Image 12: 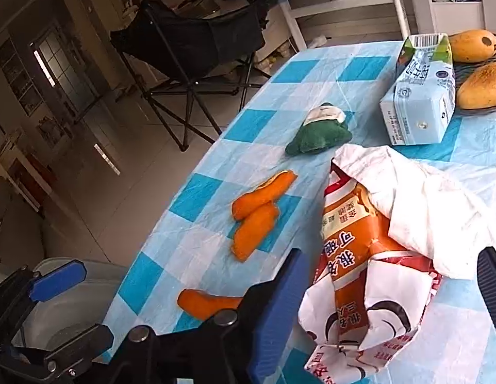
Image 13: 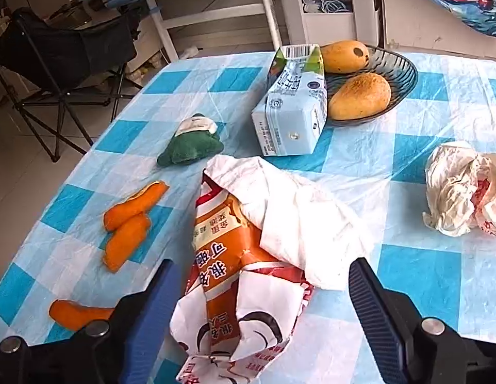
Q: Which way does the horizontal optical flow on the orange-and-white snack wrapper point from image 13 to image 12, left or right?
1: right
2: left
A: 1
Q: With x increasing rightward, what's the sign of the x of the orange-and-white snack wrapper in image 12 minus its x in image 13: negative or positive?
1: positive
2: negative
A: 1
